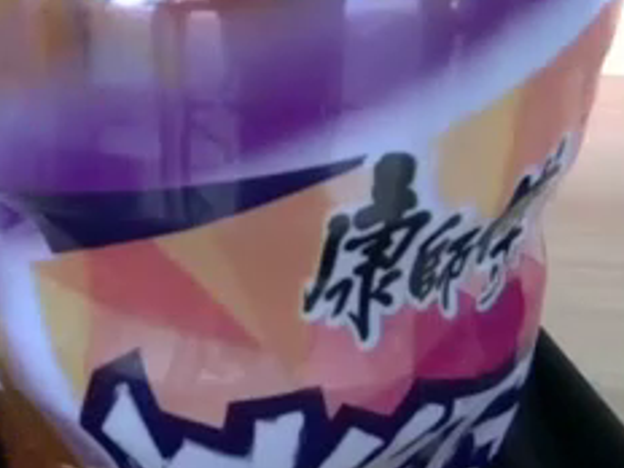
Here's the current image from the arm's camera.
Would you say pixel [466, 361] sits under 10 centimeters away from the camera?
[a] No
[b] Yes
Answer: [b]
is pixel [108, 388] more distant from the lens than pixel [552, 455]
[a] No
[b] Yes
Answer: [a]
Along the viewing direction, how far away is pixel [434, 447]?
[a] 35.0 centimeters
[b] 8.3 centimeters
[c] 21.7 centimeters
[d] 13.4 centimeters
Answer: [b]
